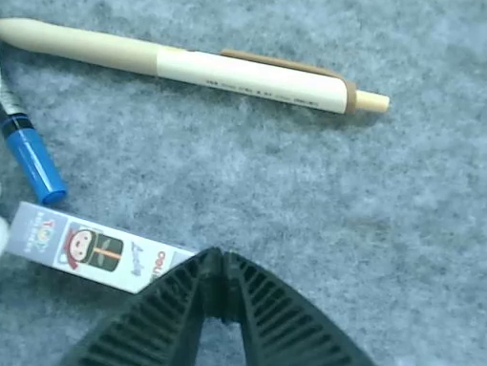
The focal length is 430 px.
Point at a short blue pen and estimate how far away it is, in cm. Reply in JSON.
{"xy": [31, 155], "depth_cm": 14.2}
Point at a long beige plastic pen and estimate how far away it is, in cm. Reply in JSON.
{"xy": [193, 69], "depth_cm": 14.4}
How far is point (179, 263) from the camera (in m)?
0.117
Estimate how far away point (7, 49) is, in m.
0.160
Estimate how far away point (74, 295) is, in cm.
14.1
